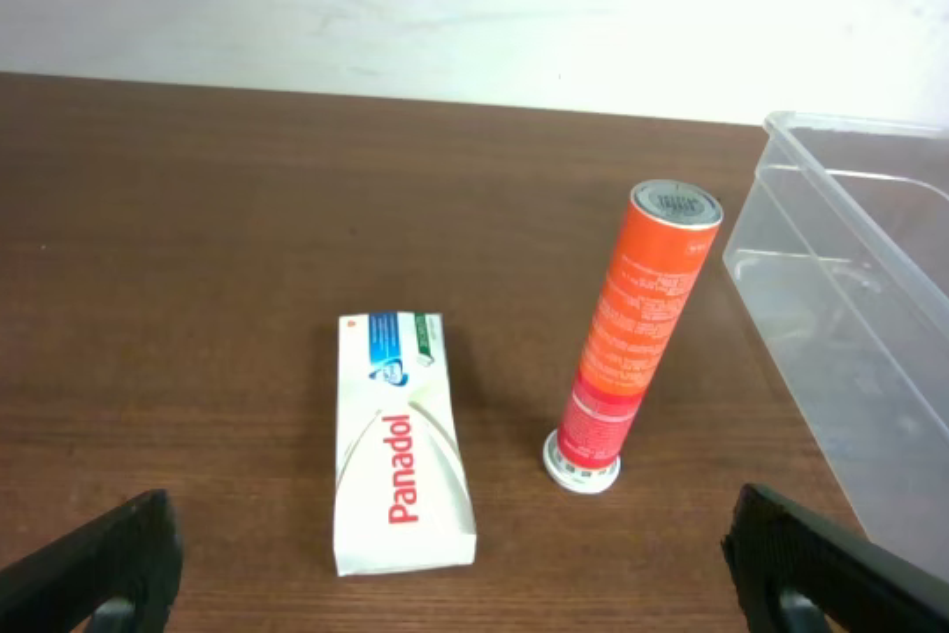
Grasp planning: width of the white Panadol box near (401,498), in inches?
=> 1.8 inches
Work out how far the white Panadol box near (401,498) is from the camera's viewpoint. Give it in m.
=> 0.210 meters
